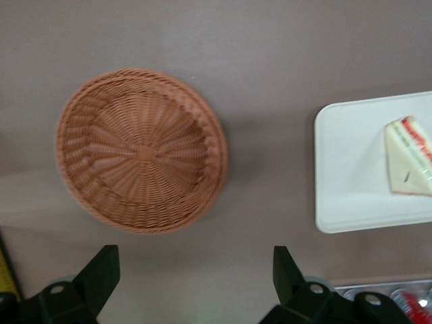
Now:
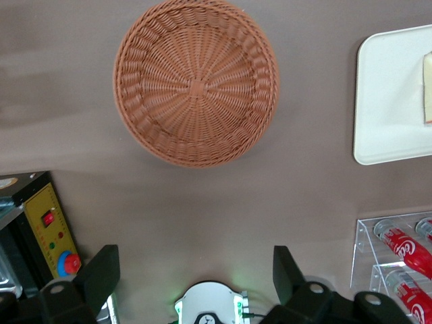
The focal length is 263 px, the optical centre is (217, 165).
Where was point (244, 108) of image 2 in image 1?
[195, 173]
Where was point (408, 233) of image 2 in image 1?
hidden
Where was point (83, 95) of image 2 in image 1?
[32, 154]
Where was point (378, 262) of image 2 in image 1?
out of view
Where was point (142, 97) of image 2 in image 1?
[90, 159]
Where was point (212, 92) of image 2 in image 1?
[162, 157]
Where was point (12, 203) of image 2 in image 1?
out of view
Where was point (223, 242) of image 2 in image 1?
[181, 305]
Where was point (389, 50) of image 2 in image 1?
[347, 119]
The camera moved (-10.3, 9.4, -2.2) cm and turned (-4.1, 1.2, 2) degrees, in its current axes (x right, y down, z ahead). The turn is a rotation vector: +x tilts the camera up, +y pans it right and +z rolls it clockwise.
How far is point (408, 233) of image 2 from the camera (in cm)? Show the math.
Match in image 1: hidden, so can't triangulate
Estimated depth ≈ 64.2 cm
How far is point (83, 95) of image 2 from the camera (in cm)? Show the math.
Match in image 1: (32, 154)
Lens distortion: small
Without the rotation = (32, 154) rotated by (4.1, -1.2, -2) degrees = (22, 141)
Disparity in x = 22 − 83 = -61 px
Pixels from centre = 22 − 217 = -195 px
Depth = (focal length × move right − pixels from centre × move ahead) ÷ disparity = (263 × (-10.3) − (-195) × (-2.2)) ÷ (-61) = (-2708.9 − 429) ÷ (-61) = -3137.9 ÷ (-61) = 51.4 cm
